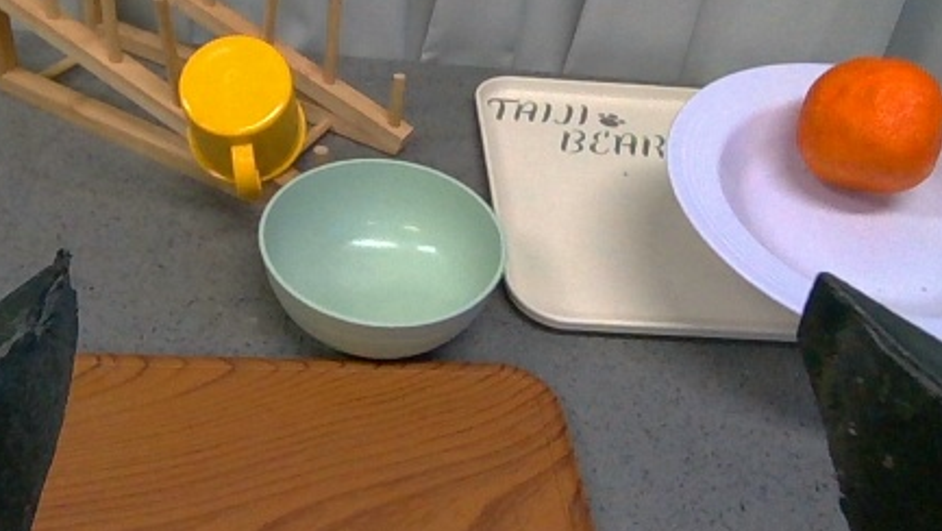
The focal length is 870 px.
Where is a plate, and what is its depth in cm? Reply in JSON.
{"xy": [925, 247], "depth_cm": 50.9}
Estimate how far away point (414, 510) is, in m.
0.391
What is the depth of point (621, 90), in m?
0.738
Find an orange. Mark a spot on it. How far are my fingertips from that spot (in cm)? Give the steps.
Where the fingertips would meet: pixel (439, 297), depth ≈ 10.2 cm
Orange: pixel (871, 120), depth ≈ 49.1 cm
Forward = object depth − fingertip depth = 49.1 − 10.2 = 38.9 cm
Right of the fingertips ≈ 28.6 cm
Down from the fingertips ≈ -2.9 cm
Total distance = √(forward² + right² + down²) = √(38.9² + 28.6² + (-2.9)²) = 48.4 cm
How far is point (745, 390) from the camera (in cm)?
47.3
